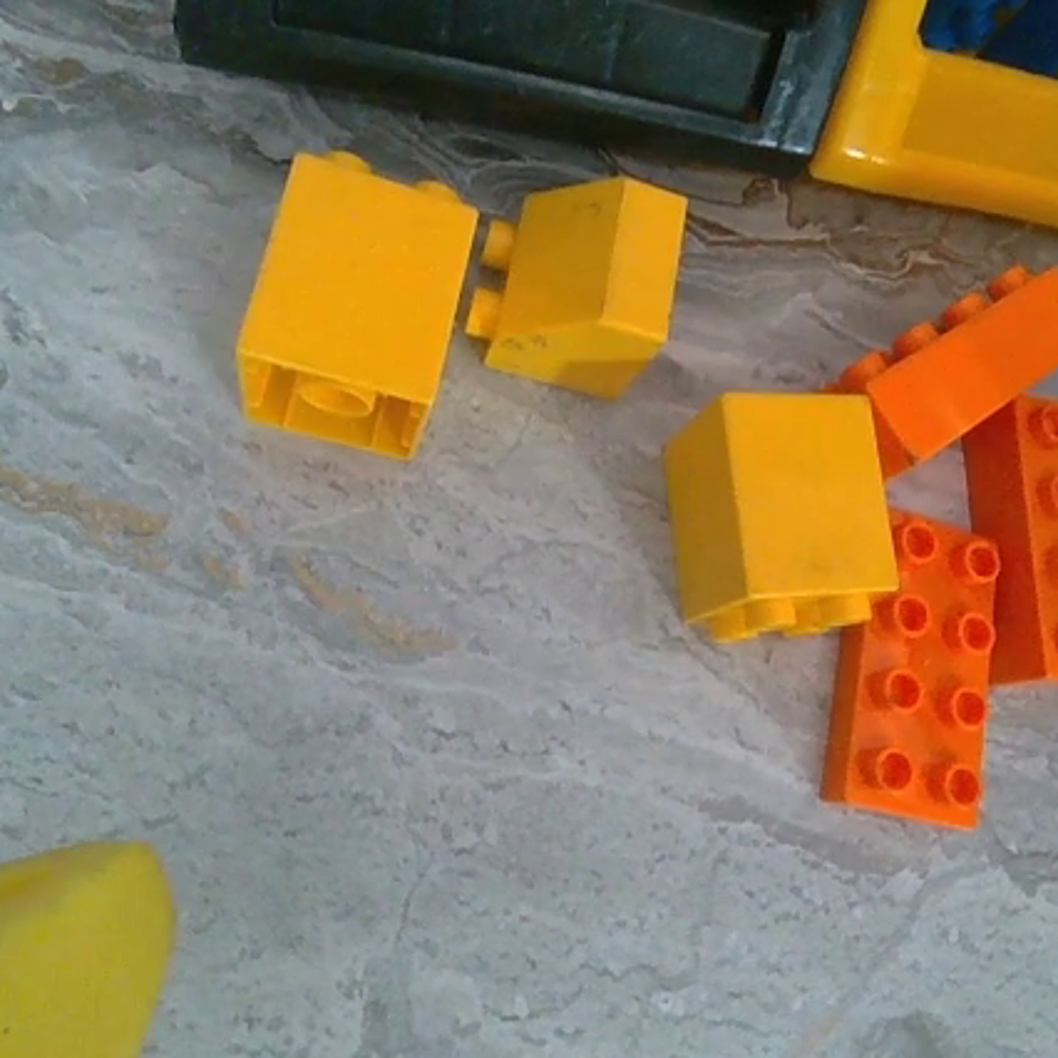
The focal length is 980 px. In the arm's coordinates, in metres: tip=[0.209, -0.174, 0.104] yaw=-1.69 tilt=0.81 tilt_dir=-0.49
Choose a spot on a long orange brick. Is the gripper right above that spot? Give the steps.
Long orange brick: at (957, 368)
Where the gripper would land: (477, 865)
Gap right in the picture ≈ 0.086 m
Gap up in the picture ≈ 0.096 m
Picture right, in the arm's axes = (cos(yaw), sin(yaw)) = (cos(-1.69), sin(-1.69)) = (-0.119, -0.993)
Picture up, in the arm's axes = (-sin(yaw), cos(yaw)) = (0.993, -0.119)
Move = gap right × picture right + gap up × picture up = 0.086 × (-0.119, -0.993) + 0.096 × (0.993, -0.119) = (0.085, -0.097) m
Target = tip + move = (0.209, -0.174) + (0.085, -0.097) = (0.294, -0.271) m
Distance to move = √(0.085² + (-0.097)²) = 0.129 m
Lined up (within 0.02 m)? 0.129 ≥ 0.02, so no
